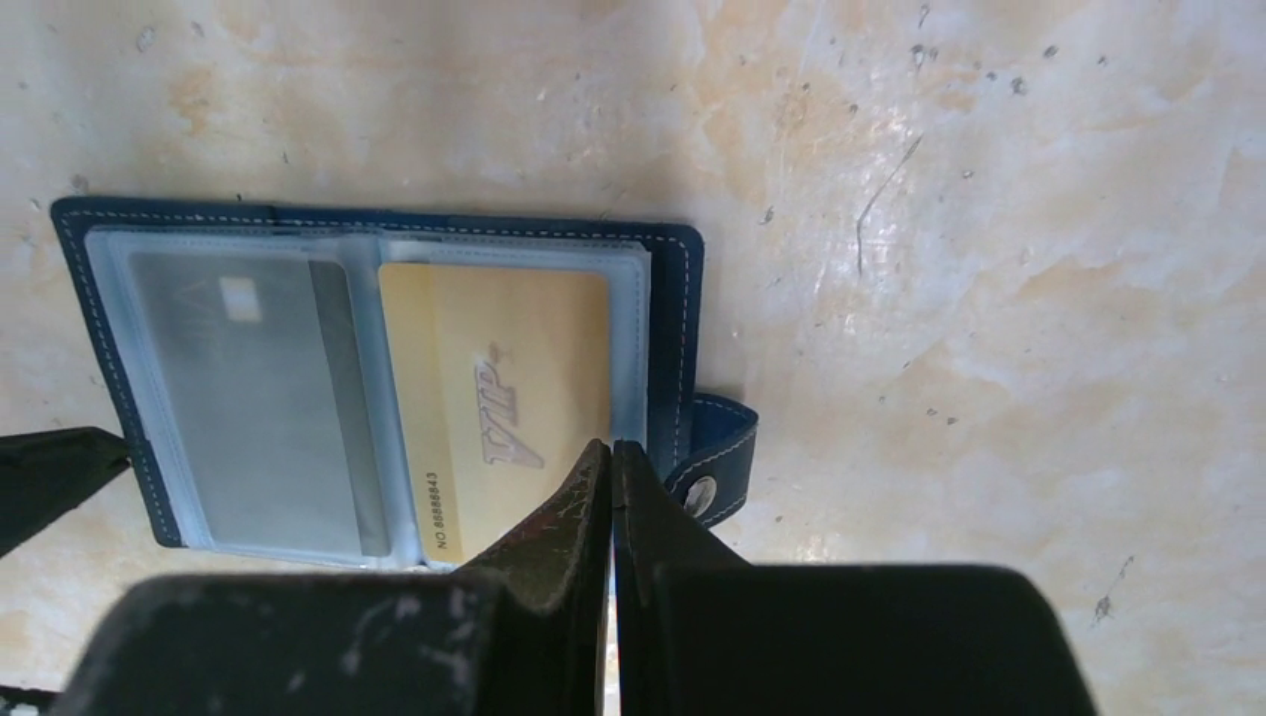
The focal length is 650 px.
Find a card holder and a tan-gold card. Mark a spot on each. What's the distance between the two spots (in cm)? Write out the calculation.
Card holder: pixel (350, 525), depth: about 17.6 cm
Tan-gold card: pixel (499, 331), depth: about 14.9 cm
Gap in the image plane: about 7.0 cm
Depth gap = 17.6 - 14.9 = 2.7 cm
Straight-line distance = sqrt(gap in the image plane^2 + depth gap^2) = sqrt(7.0^2 + 2.7^2) = 7.5 cm
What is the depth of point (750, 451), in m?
0.154
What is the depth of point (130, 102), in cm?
14.7
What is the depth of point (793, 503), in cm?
17.2
